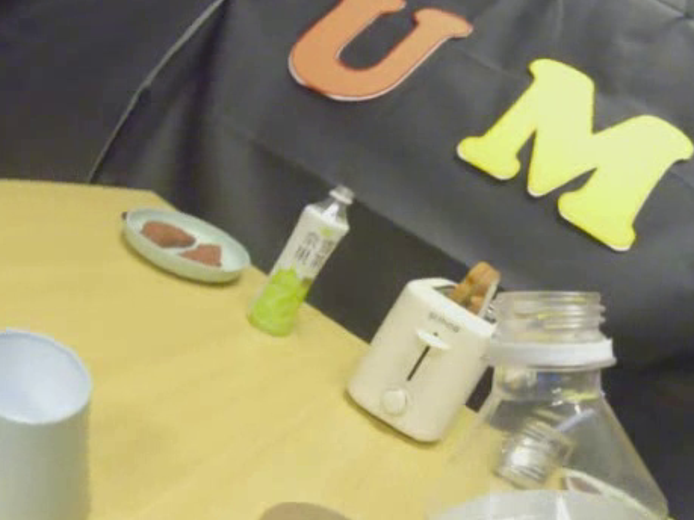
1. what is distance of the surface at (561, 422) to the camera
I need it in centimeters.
The depth is 9.3 centimeters.
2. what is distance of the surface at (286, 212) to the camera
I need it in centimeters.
The depth is 87.0 centimeters.
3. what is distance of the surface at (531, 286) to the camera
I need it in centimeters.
The depth is 73.5 centimeters.
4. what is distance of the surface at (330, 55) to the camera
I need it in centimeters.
The depth is 87.7 centimeters.
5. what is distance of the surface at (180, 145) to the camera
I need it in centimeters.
The depth is 95.1 centimeters.
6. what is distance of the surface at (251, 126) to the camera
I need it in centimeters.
The depth is 90.4 centimeters.
